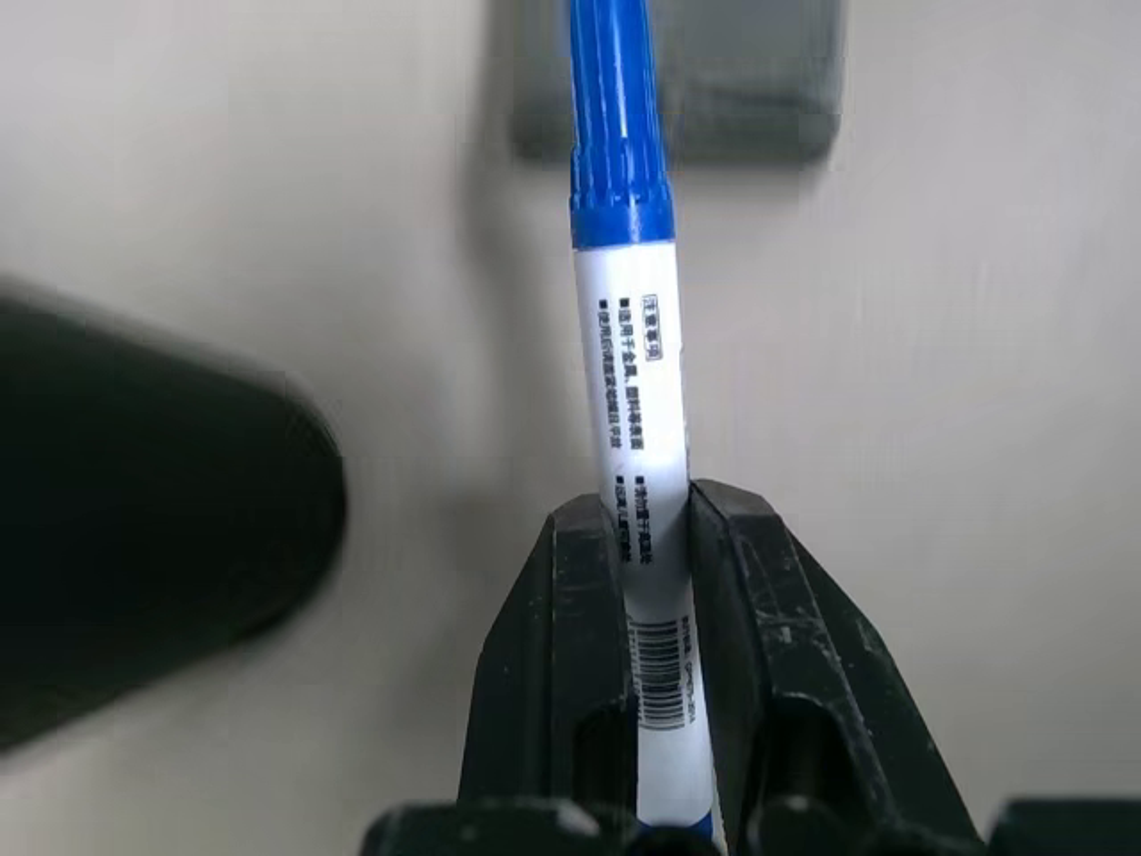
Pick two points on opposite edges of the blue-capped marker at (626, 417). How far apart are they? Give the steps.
Real span ≈ 1.2 cm
Edges: (593, 420), (683, 412)
Apparent span = sqrt((683 - 593)^2 + (420 - 412)^2) = 90 px
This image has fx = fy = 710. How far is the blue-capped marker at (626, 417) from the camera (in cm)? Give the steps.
Distance = focal length * real span / apparent span = 710 * 1.2 / 90 = 9.5 cm
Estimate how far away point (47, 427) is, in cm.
8.2
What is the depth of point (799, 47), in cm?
12.4
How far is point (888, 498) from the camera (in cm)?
12.8
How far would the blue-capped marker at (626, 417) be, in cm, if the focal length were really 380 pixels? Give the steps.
Distance = focal length * real span / apparent span = 380 * 1.2 / 90 = 5.1 cm
